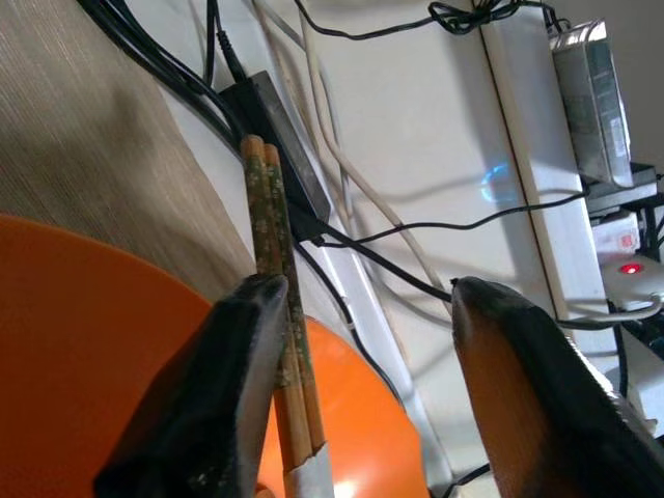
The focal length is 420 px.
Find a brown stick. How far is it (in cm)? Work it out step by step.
Location: (282, 225)
Endpoints: (269, 144), (318, 448)
Span in the image = √((318 − 269)² + (448 − 144)²) = 308 px
Actual span ≈ 9.2 cm
Distance = focal length × actual span / span in the image = 420 × 9.2 / 308 = 12.5 cm
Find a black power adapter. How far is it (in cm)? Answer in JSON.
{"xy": [252, 98], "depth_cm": 30.2}
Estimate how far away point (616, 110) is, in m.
0.288
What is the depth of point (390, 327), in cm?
45.9
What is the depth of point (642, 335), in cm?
43.3
